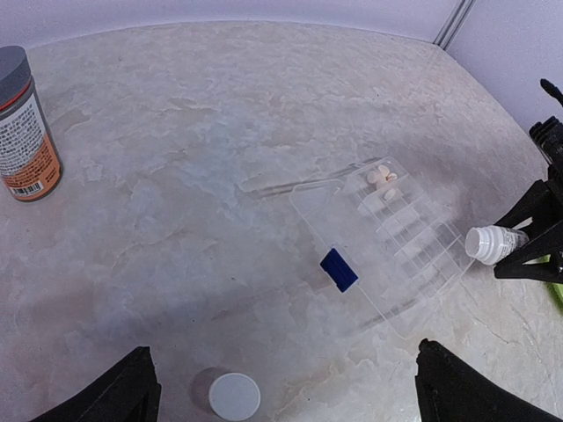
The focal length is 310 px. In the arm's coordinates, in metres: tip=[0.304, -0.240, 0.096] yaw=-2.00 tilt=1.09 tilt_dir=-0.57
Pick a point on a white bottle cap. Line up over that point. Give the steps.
White bottle cap: at (233, 393)
Spot straight below the gripper: (247, 382)
Gap right in the image ≈ -0.009 m
Gap up in the image ≈ -0.007 m
Image right, in the arm's axes = (cos(yaw), sin(yaw)) = (cos(-2.00), sin(-2.00)) = (-0.416, -0.909)
Image up, in the arm's axes = (-sin(yaw), cos(yaw)) = (0.909, -0.416)
Move = gap right × image right + gap up × image up = -0.009 × (-0.416, -0.909) + (-0.007) × (0.909, -0.416) = (-0.003, 0.011) m
Target = tip + move = (0.304, -0.240) + (-0.003, 0.011) = (0.301, -0.229) m
Distance to move = √((-0.003)² + 0.011²) = 0.011 m
Lined up before the move (within 0.02 m)? 0.011 < 0.02, so yes
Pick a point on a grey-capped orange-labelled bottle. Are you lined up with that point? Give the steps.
Grey-capped orange-labelled bottle: at (30, 163)
Spot straight below the gripper: (247, 382)
Gap right in the image ≈ -0.163 m
Gap up in the image ≈ 0.109 m
Image right, in the arm's axes = (cos(yaw), sin(yaw)) = (cos(-2.00), sin(-2.00)) = (-0.416, -0.909)
Image up, in the arm's axes = (-sin(yaw), cos(yaw)) = (0.909, -0.416)
Move = gap right × image right + gap up × image up = -0.163 × (-0.416, -0.909) + 0.109 × (0.909, -0.416) = (0.167, 0.103) m
Target = tip + move = (0.304, -0.240) + (0.167, 0.103) = (0.471, -0.137) m
Distance to move = √(0.167² + 0.103²) = 0.196 m
Lined up (within 0.02 m)? 0.196 ≥ 0.02, so no
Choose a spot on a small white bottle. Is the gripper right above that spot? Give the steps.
Small white bottle: at (491, 243)
Spot straight below the gripper: (247, 382)
Gap right in the image ≈ 0.183 m
Gap up in the image ≈ 0.085 m
Image right, in the arm's axes = (cos(yaw), sin(yaw)) = (cos(-2.00), sin(-2.00)) = (-0.416, -0.909)
Image up, in the arm's axes = (-sin(yaw), cos(yaw)) = (0.909, -0.416)
Move = gap right × image right + gap up × image up = 0.183 × (-0.416, -0.909) + 0.085 × (0.909, -0.416) = (0.001, -0.202) m
Target = tip + move = (0.304, -0.240) + (0.001, -0.202) = (0.305, -0.442) m
Distance to move = √(0.001² + (-0.202)²) = 0.202 m
Lined up (within 0.02 m)? 0.202 ≥ 0.02, so no
